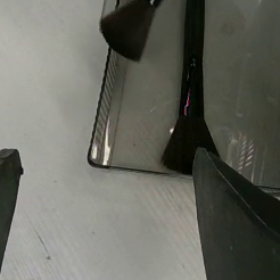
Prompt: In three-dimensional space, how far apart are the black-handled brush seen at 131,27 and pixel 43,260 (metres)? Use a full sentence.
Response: The Euclidean distance from the black-handled brush seen at 131,27 to pixel 43,260 measures 0.173m.

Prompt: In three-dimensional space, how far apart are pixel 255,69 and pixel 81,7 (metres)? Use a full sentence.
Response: The Euclidean distance from pixel 255,69 to pixel 81,7 measures 0.141m.

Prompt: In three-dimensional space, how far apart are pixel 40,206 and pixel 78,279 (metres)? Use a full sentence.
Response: The Euclidean distance from pixel 40,206 to pixel 78,279 measures 0.056m.

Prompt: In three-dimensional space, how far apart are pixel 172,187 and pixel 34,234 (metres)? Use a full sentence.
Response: The Euclidean distance from pixel 172,187 to pixel 34,234 measures 0.103m.

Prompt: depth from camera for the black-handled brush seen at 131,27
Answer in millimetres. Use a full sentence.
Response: The z-distance from the camera to the black-handled brush seen at 131,27 is 239mm.

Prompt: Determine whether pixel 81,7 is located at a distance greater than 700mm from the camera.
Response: No.

